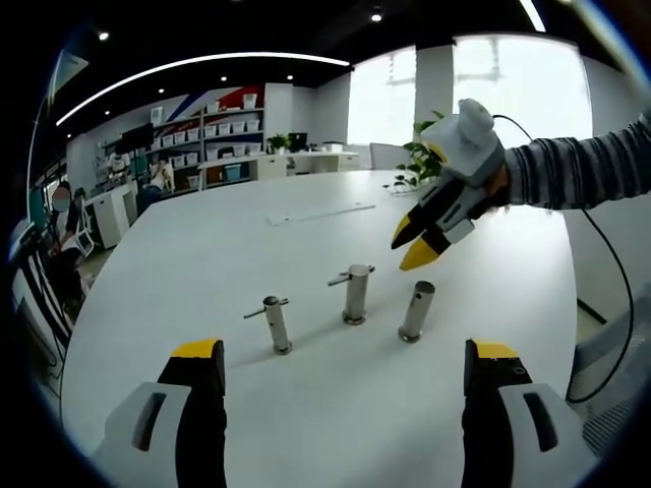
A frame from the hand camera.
Question: depth from camera for the spot at pixel x=456, y=352
(in centimetres) No need to be exact. Return JSON.
Answer: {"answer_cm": 18}

Question: Could you estimate how far the spot at pixel x=371, y=341 is from the camera? (in centimetres) No need to be exact. Return JSON.
Answer: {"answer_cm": 20}

Question: Please compare the spot at pixel x=451, y=270 and the spot at pixel x=421, y=382 and say which is nearer to the camera. Return JSON.
Answer: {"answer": "spot at pixel x=421, y=382"}

Question: Need to know how much deeper the spot at pixel x=308, y=167 is than the spot at pixel x=467, y=162. (in centimetres) No need to be exact. Return JSON.
Answer: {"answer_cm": 396}

Question: What's the distance from my viewpoint to the spot at pixel x=467, y=166? (in centimetres) No need to be exact. Return JSON.
Answer: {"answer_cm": 16}

Question: Estimate the distance that separates the spot at pixel x=421, y=382 and the spot at pixel x=371, y=341. (in centimetres) No need to be exact. Return JSON.
Answer: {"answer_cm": 7}

